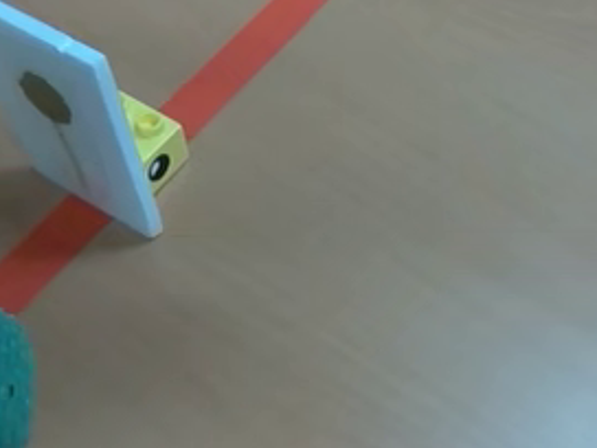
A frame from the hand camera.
Is the gap between the camera and the spot at column 389, row 416 smaller than 0.5 m?
(1) Yes
(2) No
(1)
Where along the depth axis is the spot at column 350, row 339, counting from the camera?
(1) 0.625 m
(2) 0.312 m
(2)
Find the real distance, not the image one, between the spot at column 279, row 304 and the spot at column 367, row 339.
(1) 0.035 m
(2) 0.075 m
(3) 0.016 m
(1)
what is distance between the spot at column 558, row 196 and the spot at column 350, row 339
(1) 0.105 m
(2) 0.069 m
(1)
Please estimate how far the spot at column 148, row 345 lies from the spot at column 139, row 14.
(1) 0.155 m
(2) 0.096 m
(1)
